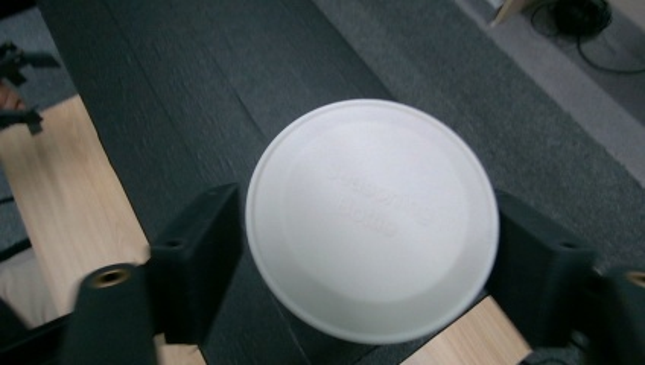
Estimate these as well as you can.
Seen from the camera, the spot at pixel <79, 263> lies at a depth of 576 mm.
The spot at pixel <134, 250> lies at roughly 585 mm from the camera.
The distance of the spot at pixel <79, 263> from the spot at pixel <46, 149> is about 250 mm.
Going straight from the spot at pixel <134, 250> to the spot at pixel <133, 224> covers 48 mm.
The z-distance from the camera to the spot at pixel <133, 224> is 601 mm.
From the viewpoint of this photo, the spot at pixel <46, 149> is 648 mm away.
